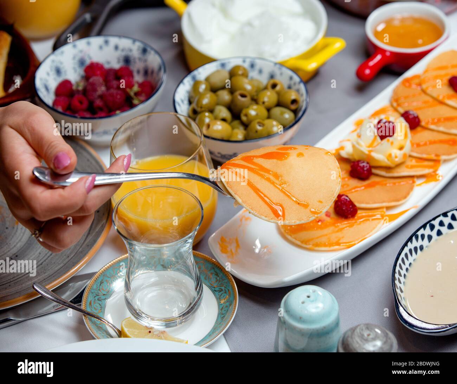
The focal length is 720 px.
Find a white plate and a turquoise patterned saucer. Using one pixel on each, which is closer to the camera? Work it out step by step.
White plate: pixel (128, 346), depth: about 45.6 cm
Turquoise patterned saucer: pixel (190, 330), depth: about 50.3 cm
Depths: 45.6 < 50.3
Answer: white plate
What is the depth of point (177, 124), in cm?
57.8
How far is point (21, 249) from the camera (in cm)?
56.5
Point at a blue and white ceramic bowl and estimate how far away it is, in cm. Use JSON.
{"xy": [255, 72], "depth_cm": 68.7}
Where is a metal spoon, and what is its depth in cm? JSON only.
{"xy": [122, 178], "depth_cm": 48.9}
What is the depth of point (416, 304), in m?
0.503
